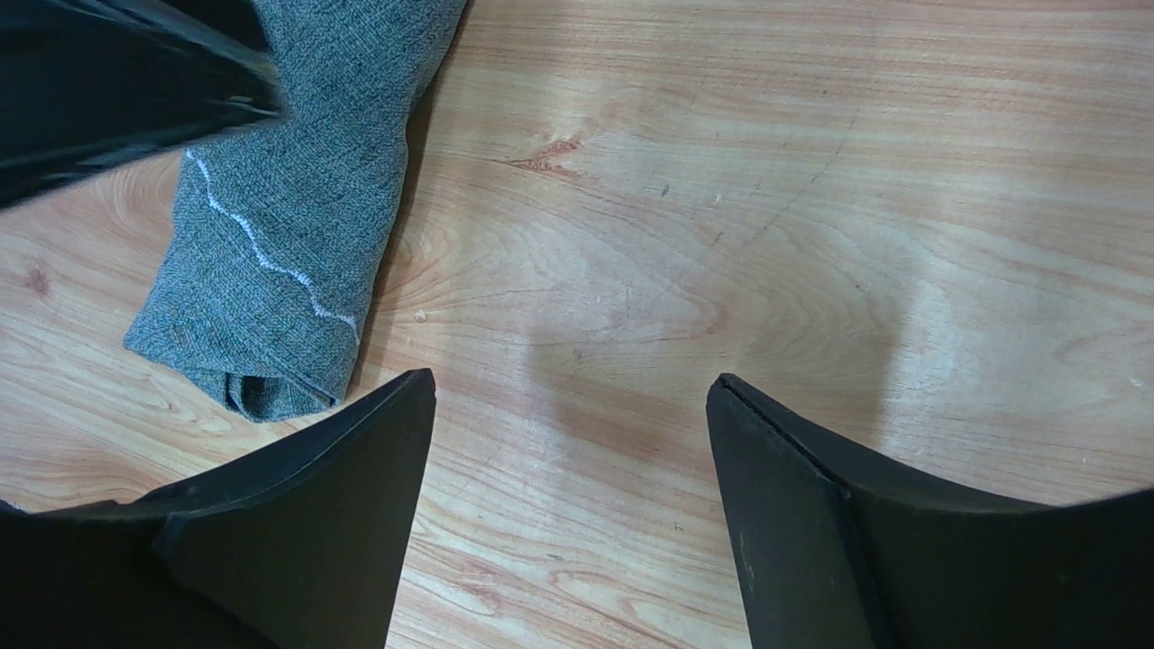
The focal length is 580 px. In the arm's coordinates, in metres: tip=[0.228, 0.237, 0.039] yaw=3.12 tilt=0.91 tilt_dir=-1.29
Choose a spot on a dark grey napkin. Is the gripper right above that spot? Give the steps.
Dark grey napkin: pixel (250, 321)
Where the gripper would land: (600, 377)
Error right in the image ≈ -0.100 m
Error up in the image ≈ 0.018 m
Image right, in the arm's axes = (cos(yaw), sin(yaw)) = (cos(3.12), sin(3.12)) = (-1.000, 0.022)
Image up, in the arm's axes = (-sin(yaw), cos(yaw)) = (-0.022, -1.000)
Move = error right × image right + error up × image up = -0.100 × (-1.000, 0.022) + 0.018 × (-0.022, -1.000) = (0.100, -0.020) m
Target = tip + move = (0.228, 0.237) + (0.100, -0.020) = (0.328, 0.217) m
Length of the move = √(0.100² + (-0.020)²) = 0.102 m
Lined up (within 0.02 m)? 0.102 ≥ 0.02, so no
